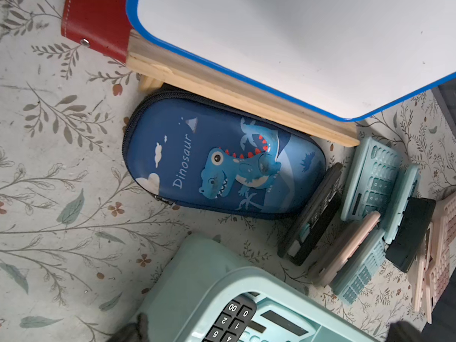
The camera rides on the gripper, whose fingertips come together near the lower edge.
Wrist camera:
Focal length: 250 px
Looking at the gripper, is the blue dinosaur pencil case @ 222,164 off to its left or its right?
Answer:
With the gripper as reference, the blue dinosaur pencil case @ 222,164 sits to the left.
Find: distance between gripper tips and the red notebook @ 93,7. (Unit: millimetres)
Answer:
The gap between the jaw tips and the red notebook @ 93,7 is about 250 mm.
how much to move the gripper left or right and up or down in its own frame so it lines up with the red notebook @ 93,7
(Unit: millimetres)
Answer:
The sideways and vertical offset from the gripper's axis to the red notebook @ 93,7 is 133 mm to the left and 118 mm up.
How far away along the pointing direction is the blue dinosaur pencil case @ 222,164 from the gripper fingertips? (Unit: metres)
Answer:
The forward offset of the blue dinosaur pencil case @ 222,164 from the gripper's fingertips along the gripper's axis is 0.181 m.
